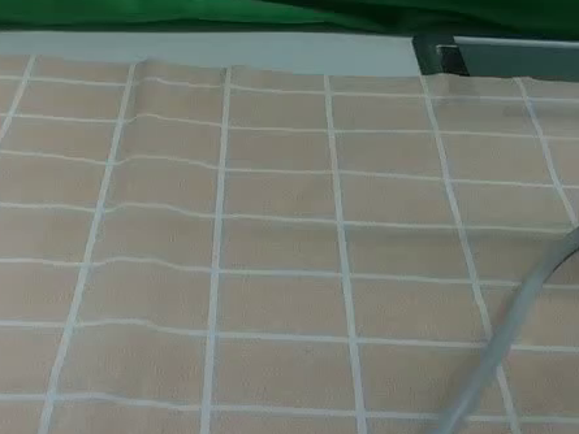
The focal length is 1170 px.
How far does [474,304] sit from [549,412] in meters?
0.06

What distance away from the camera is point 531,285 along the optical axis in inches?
15.85

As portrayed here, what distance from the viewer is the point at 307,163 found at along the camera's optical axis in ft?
1.52

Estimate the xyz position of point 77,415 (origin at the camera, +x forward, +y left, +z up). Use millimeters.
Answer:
(337, 61, -57)

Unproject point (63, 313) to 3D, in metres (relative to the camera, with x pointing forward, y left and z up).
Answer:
(0.376, 0.072, -0.031)

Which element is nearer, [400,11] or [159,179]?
[159,179]

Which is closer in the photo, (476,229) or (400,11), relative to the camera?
(476,229)

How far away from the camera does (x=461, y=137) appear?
1.597 ft

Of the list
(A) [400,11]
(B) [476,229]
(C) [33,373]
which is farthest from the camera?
(A) [400,11]

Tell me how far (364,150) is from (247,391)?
0.510 feet

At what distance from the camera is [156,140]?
1.550 ft

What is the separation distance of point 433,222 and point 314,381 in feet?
0.33

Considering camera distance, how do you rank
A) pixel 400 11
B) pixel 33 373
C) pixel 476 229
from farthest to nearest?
pixel 400 11, pixel 476 229, pixel 33 373

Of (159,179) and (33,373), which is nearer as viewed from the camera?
(33,373)

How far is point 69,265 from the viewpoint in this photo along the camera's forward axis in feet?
1.31

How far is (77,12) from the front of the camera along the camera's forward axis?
1.822 ft

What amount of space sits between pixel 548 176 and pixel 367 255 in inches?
3.76

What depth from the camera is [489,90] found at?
20.62 inches

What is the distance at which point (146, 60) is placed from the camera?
1.749 ft

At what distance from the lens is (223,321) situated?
1.237 ft

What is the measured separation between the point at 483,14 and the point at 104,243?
256mm

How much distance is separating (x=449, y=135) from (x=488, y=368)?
0.15 meters

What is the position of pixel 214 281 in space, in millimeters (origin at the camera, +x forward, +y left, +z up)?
(396, 25, -22)
